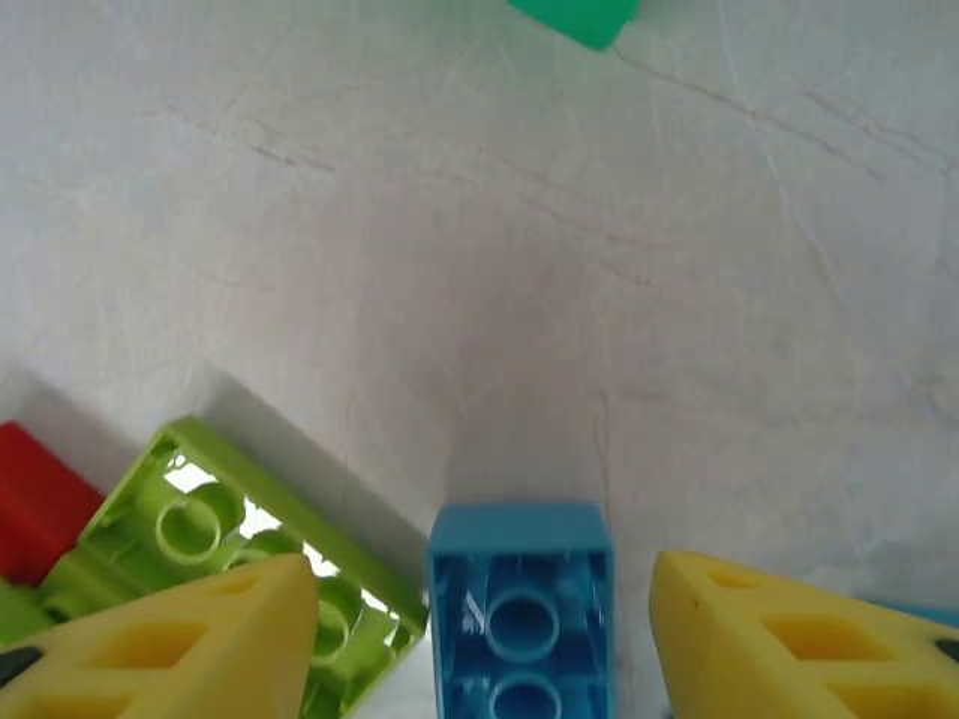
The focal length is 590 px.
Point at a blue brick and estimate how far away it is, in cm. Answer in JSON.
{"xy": [520, 572], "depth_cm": 10.3}
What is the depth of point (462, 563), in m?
0.104
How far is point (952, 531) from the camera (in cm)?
11.7
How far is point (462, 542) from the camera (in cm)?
10.4
